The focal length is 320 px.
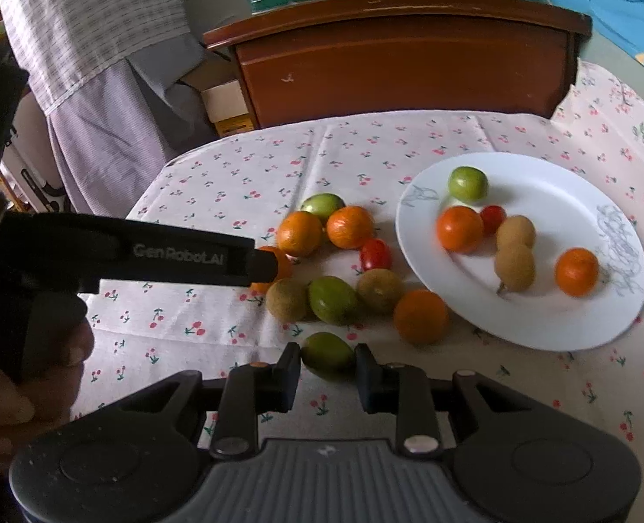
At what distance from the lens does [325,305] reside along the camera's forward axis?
0.587ft

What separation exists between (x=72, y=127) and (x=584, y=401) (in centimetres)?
79.6

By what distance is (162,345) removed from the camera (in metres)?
0.206

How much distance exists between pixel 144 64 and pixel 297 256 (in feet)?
1.696

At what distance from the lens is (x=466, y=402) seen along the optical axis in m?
0.068

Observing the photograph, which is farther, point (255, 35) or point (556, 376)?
point (255, 35)

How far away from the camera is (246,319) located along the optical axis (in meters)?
0.208

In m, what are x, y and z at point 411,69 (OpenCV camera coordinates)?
(0.108, -0.237, 0.333)

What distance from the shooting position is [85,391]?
0.185m

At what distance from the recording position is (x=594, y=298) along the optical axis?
0.496 ft

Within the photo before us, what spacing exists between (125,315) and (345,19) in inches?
14.87

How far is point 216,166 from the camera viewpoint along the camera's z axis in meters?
0.384

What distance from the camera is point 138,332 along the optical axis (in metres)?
0.218

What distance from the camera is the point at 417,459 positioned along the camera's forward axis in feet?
0.170

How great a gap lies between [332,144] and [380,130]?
0.060 meters

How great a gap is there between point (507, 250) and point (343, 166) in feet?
0.633

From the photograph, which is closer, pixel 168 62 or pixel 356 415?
pixel 356 415

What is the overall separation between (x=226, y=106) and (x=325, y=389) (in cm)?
54.7

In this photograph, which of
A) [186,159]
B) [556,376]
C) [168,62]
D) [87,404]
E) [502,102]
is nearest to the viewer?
[556,376]

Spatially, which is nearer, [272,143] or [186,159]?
[272,143]

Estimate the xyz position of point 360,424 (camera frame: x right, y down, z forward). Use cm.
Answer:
(1.9, 8.1, 14.6)

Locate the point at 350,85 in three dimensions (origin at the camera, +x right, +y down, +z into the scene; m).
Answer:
(0.035, -0.224, 0.367)

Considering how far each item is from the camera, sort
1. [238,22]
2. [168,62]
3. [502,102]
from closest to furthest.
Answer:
[238,22] → [502,102] → [168,62]
